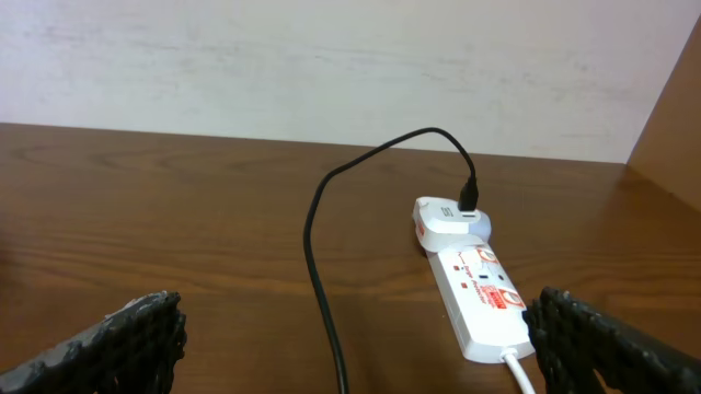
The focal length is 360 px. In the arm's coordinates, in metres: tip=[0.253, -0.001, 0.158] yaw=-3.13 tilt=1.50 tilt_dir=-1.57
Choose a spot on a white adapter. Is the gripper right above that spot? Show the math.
White adapter: at (485, 305)
Spot straight below the gripper: below the image
Error right in the image: about 0.126 m
Error up in the image: about 0.153 m
Image right, in the arm's axes = (cos(yaw), sin(yaw)) = (cos(-3.13), sin(-3.13)) = (-1.000, -0.012)
Image up, in the arm's axes = (-sin(yaw), cos(yaw)) = (0.012, -1.000)
Move = error right * image right + error up * image up = 0.126 * (-1.000, -0.012) + 0.153 * (0.012, -1.000) = (-0.124, -0.155) m
Target = tip + move = (0.253, -0.001) + (-0.124, -0.155) = (0.129, -0.156) m
Distance to move = sqrt((-0.124)^2 + (-0.155)^2) = 0.198 m
Lined up (within 0.02 m)? 0.198 >= 0.02, so no
